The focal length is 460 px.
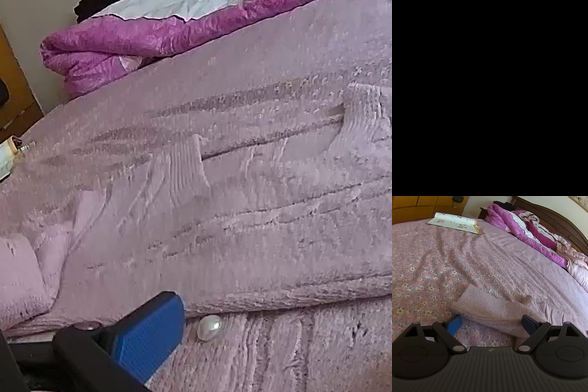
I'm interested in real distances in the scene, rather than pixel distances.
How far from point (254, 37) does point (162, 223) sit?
0.705 metres

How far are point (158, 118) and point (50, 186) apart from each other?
17.4 cm

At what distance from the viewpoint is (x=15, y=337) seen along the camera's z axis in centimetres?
31.3

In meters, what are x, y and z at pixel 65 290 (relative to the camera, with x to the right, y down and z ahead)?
(-0.099, 0.068, 0.331)

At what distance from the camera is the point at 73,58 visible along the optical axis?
1331mm

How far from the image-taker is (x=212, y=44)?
3.549 feet

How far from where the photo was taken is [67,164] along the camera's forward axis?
0.677 m

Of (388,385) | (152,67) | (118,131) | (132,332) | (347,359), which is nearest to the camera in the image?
(132,332)

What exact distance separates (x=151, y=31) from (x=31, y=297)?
1.096 m

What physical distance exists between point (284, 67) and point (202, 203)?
35.2 centimetres

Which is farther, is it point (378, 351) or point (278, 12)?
point (278, 12)

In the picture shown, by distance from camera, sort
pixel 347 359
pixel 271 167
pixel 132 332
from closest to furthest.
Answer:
pixel 132 332 < pixel 347 359 < pixel 271 167

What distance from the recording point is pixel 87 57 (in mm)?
1318

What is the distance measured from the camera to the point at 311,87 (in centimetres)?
45.4

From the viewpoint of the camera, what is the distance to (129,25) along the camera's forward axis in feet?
4.277

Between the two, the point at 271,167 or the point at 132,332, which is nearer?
the point at 132,332

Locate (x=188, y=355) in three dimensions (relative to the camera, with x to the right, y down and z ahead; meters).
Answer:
(-0.006, 0.075, 0.214)

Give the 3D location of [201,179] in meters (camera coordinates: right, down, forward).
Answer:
(0.004, -0.013, 0.375)

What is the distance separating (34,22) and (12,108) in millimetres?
504

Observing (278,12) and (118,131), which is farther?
(278,12)

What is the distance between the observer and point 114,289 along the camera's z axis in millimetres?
296

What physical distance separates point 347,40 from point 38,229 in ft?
1.542

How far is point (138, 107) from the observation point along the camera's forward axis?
82.1cm
